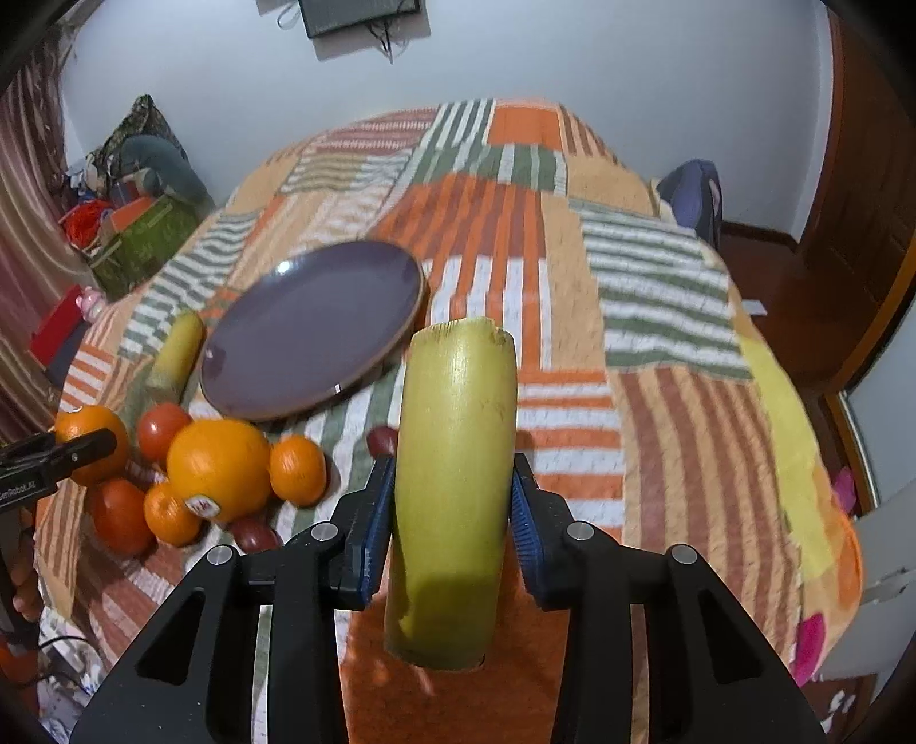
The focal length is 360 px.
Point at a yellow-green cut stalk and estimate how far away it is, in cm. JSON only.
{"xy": [453, 487], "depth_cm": 9.0}
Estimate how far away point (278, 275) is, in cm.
29.9
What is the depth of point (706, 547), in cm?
11.6
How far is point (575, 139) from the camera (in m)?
0.44
